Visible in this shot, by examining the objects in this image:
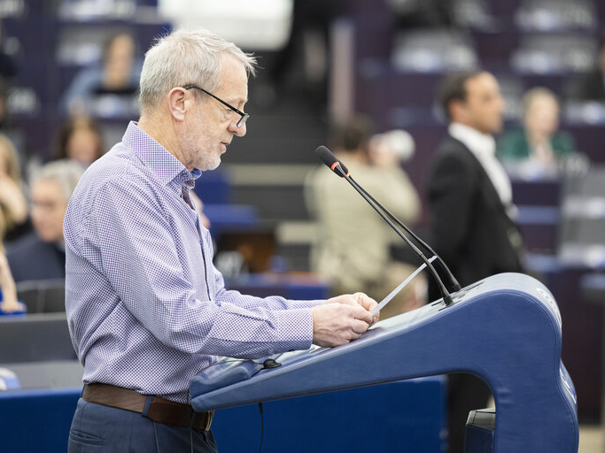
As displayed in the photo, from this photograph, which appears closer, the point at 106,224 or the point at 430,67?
the point at 106,224

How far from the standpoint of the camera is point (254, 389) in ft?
10.6

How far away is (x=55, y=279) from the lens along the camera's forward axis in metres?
7.39

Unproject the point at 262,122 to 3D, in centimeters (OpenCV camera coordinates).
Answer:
(-37, -96, 1820)

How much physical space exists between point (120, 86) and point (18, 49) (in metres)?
2.50

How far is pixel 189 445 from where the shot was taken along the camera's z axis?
3.56m

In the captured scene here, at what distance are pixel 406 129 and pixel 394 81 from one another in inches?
51.5

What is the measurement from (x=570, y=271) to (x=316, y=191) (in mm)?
2038

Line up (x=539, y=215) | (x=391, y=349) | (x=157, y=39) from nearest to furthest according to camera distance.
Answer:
(x=391, y=349) < (x=157, y=39) < (x=539, y=215)

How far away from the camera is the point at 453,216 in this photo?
7840 millimetres

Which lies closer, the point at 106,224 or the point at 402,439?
the point at 106,224

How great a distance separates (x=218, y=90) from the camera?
11.6 ft

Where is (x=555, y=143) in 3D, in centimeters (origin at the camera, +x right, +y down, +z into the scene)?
(176, -57, 1362)

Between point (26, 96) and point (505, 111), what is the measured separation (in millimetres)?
3647

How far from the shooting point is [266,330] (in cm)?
334

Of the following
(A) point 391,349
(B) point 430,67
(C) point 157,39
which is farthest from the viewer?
(B) point 430,67

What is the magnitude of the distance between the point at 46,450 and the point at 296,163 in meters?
13.0

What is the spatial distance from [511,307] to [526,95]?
11.6 metres

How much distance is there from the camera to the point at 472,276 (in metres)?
7.83

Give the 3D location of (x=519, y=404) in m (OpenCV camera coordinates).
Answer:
(0.36, 0.29, 3.21)

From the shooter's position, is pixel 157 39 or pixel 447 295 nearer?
pixel 447 295

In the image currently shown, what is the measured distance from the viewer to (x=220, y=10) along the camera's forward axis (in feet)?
75.0

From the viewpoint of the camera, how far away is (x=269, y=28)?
74.8ft
